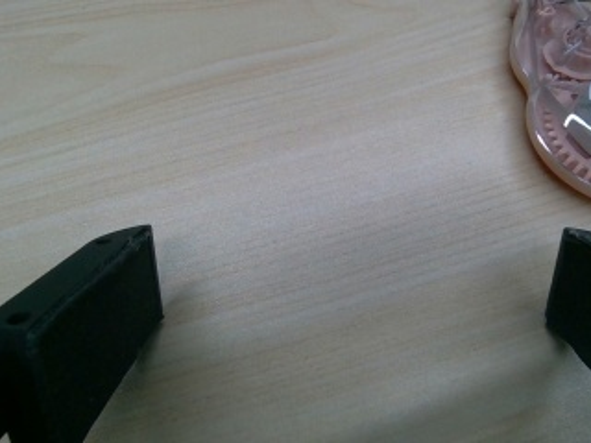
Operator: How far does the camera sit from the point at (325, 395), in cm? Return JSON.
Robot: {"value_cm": 9.3}
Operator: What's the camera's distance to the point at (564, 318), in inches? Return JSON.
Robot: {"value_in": 3.2}
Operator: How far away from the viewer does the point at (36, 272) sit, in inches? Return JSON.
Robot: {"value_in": 4.3}
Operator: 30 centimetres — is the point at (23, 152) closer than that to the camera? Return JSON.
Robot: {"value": true}
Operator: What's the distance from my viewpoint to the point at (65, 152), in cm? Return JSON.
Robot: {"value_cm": 12.5}
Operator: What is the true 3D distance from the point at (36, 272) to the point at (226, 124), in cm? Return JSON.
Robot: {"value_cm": 6.7}
